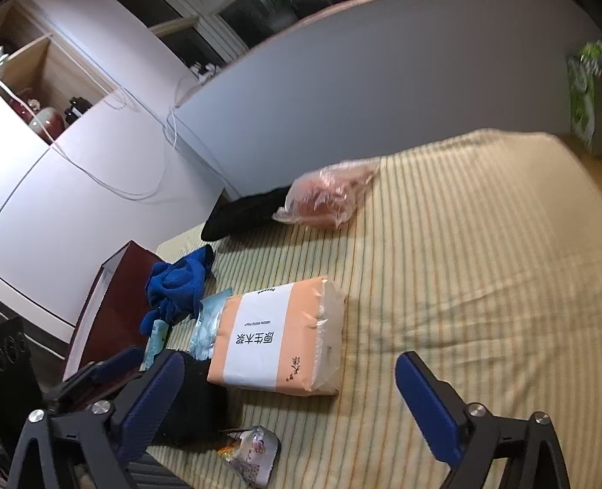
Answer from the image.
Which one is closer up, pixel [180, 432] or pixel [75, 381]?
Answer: pixel [75, 381]
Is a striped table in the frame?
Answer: yes
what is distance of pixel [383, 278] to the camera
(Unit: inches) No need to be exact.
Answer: approx. 9 in
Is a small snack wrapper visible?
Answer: yes
